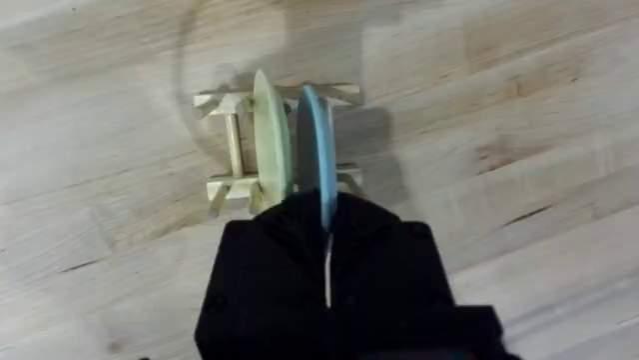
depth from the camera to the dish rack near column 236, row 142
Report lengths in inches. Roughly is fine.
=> 11in
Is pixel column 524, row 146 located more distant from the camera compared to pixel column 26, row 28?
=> yes
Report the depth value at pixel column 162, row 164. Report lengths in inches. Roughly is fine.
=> 12in
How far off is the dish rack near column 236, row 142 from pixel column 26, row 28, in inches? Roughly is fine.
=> 6in
